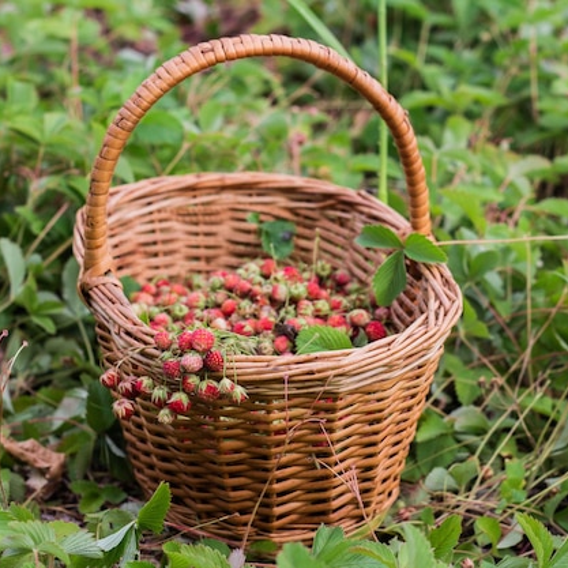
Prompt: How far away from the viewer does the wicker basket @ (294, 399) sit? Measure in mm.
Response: Somewhere near 889 mm.

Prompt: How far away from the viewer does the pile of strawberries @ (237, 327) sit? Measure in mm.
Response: Somewhere near 983 mm.

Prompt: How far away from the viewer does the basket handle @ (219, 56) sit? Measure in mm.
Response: Somewhere near 915 mm.

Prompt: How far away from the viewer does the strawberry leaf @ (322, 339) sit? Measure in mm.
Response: Somewhere near 946 mm.

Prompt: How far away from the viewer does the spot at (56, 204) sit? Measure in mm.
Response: Somewhere near 1216 mm.

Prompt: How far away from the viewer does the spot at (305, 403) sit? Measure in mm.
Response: Somewhere near 895 mm.

